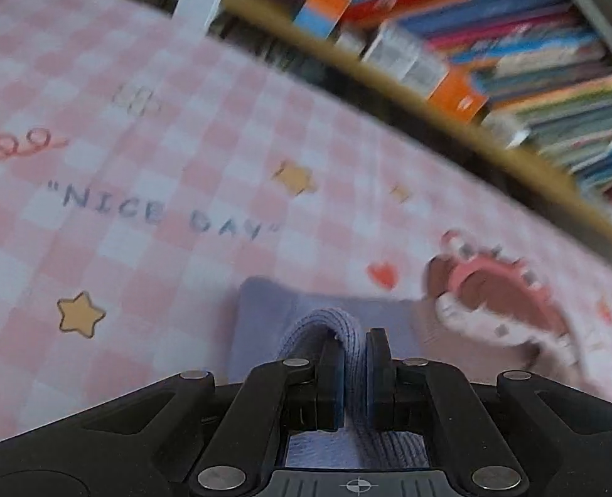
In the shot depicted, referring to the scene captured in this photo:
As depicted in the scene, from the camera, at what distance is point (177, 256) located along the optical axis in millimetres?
270

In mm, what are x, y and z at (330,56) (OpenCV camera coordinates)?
(23, -206, 474)

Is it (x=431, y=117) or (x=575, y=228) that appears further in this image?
(x=575, y=228)

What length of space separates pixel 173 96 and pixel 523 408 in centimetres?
35.5

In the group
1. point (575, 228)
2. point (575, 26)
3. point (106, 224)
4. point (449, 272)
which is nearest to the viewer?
point (106, 224)

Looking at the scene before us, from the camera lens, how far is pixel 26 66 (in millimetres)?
301

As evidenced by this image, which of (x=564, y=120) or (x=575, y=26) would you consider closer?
(x=575, y=26)

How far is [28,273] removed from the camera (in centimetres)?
21.7

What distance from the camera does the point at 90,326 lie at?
0.218 m

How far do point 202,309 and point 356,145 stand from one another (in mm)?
249

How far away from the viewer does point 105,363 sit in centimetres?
21.0

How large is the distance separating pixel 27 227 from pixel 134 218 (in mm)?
67

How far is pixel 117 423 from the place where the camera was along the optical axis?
7.8cm

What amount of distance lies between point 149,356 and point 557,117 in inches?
21.99

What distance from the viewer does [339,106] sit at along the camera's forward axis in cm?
47.2

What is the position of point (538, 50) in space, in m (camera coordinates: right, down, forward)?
(0.276, -0.239, 0.477)

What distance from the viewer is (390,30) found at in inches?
18.40
